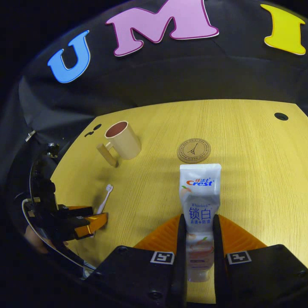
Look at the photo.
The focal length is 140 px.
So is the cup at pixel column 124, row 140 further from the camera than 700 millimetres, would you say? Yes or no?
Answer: no
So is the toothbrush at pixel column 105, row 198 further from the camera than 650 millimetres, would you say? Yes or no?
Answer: no
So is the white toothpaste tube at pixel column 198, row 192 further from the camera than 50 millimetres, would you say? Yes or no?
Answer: yes
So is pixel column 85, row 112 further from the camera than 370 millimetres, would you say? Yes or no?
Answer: yes
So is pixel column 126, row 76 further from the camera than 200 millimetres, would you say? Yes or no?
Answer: yes
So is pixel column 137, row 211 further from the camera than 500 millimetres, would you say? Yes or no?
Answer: no
